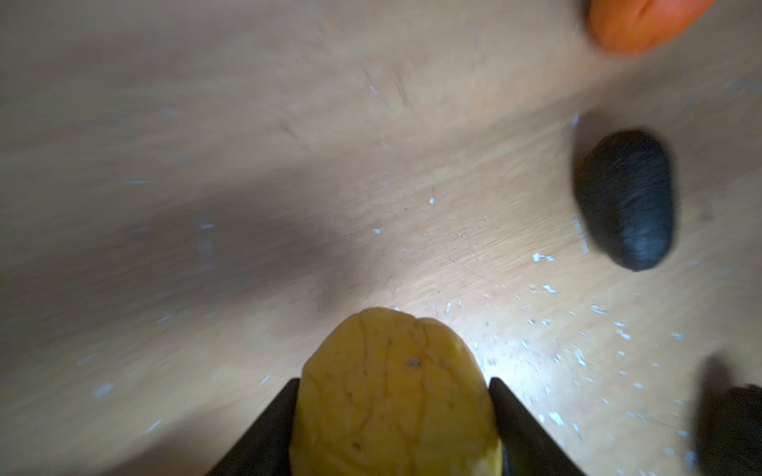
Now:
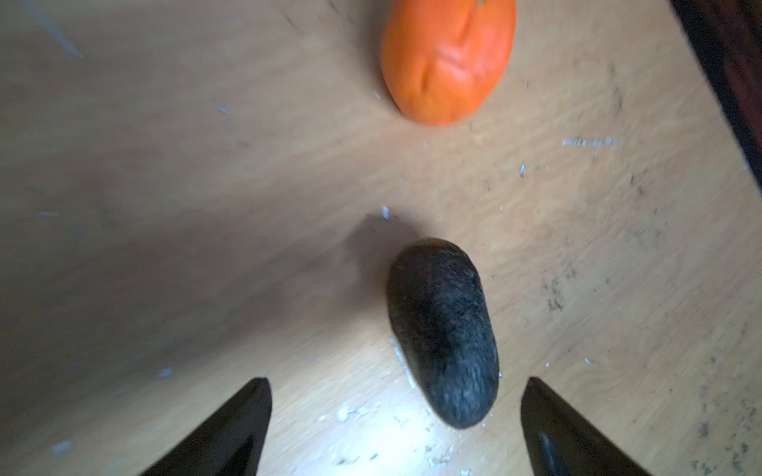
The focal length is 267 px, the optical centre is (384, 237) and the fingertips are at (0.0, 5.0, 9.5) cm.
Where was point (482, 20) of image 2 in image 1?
out of view
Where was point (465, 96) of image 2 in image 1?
[675, 23]
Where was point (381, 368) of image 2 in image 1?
[565, 232]
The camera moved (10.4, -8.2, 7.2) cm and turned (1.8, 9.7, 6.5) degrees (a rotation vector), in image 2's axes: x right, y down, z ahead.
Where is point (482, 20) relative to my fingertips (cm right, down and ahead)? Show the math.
Same point in image 1: out of view, so can't triangulate
Depth by eye ≈ 11.6 cm
Right of the camera ≈ 4.3 cm
Down from the camera ≈ -8.9 cm
From the fingertips = (right, down, depth) − fingertips = (4.3, -8.9, 11.6) − (0.0, 5.0, 9.5) = (4.3, -13.9, 2.1) cm
Between the fingers? no
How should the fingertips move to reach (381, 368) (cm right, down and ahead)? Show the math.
Same point in image 1: (565, 232)
Lens distortion: small
With the camera's turn undone = (565, 232) rotated by (-1.8, -9.7, -6.5) degrees = (504, 224)
Shift in y = 224 − 368 = -144 px
Pixels from centre = 224 − 237 = -13 px
Depth = (focal length × move down − pixels from centre × move ahead) ÷ shift = (267 × (-8.2) − (-13) × 7.2) ÷ (-144) = (-2189.4 − (-93.6)) ÷ (-144) = -2095.8 ÷ (-144) = 14.6 cm
Right of the camera ≈ -0.2 cm
Down from the camera ≈ 6.7 cm
From the fingertips = (right, down, depth) − fingertips = (-0.2, 6.7, 14.6) − (0.0, 5.0, 9.5) = (-0.2, 1.7, 5.1) cm
Between the fingers? no
